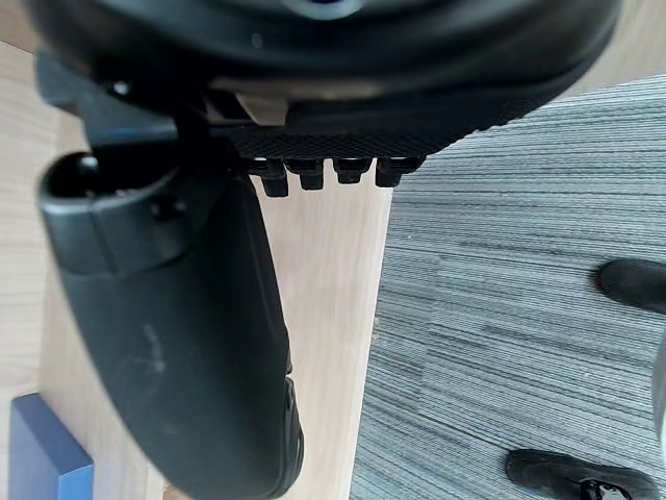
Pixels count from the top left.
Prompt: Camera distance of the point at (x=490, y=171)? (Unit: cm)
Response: Maybe 56.5 centimetres.

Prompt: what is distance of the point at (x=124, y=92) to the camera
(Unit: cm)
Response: 4.7 centimetres, roughly.

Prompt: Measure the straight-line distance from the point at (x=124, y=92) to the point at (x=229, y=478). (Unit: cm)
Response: They're about 7.7 centimetres apart.

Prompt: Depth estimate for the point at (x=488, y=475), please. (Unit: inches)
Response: About 21.2 inches from the camera.

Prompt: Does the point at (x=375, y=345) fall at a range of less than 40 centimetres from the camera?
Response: No.

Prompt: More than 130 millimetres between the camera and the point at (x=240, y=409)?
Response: No.

